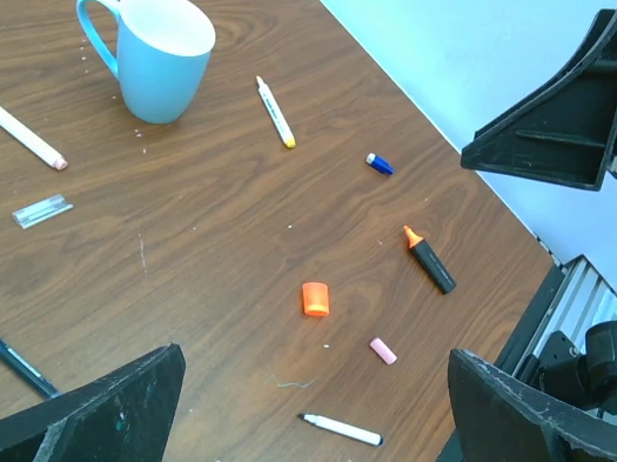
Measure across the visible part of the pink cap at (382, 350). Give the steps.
True span: about 3.1 cm
Endpoints: (372, 340), (393, 361)
Span in the image = sqrt((393 - 372)^2 + (361 - 340)^2) = 30 px
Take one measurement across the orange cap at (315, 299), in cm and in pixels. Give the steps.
True span: about 3.4 cm
Endpoints: (315, 282), (315, 315)
Span in the image = 315 - 282 = 33 px
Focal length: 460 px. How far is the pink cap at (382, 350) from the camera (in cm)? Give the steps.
Depth = focal length * true span / span in the image = 460 * 3.1 / 30 = 47.5 cm
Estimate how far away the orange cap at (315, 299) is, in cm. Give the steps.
Depth = focal length * true span / span in the image = 460 * 3.4 / 33 = 47.4 cm
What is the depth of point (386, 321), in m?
0.512
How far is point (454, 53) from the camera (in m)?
0.730
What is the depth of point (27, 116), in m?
0.417
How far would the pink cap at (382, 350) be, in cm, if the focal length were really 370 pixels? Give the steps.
Depth = focal length * true span / span in the image = 370 * 3.1 / 30 = 38.2 cm
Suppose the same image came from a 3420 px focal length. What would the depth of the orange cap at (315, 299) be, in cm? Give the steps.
Depth = focal length * true span / span in the image = 3420 * 3.4 / 33 = 352.4 cm
